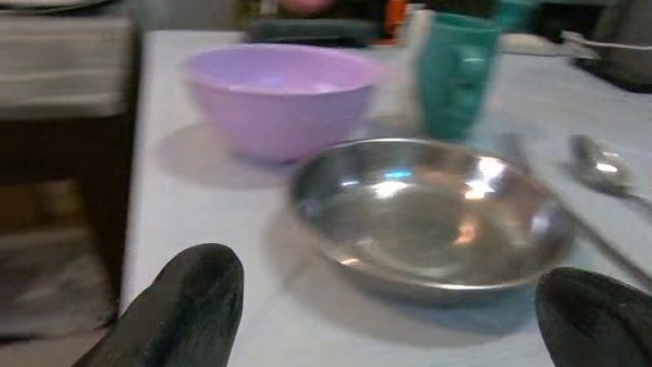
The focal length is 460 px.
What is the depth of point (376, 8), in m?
0.720
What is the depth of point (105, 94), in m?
0.447
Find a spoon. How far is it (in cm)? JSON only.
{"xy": [600, 168], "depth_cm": 35.9}
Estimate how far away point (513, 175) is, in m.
0.295
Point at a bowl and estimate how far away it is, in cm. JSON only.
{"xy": [428, 222], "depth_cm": 28.7}
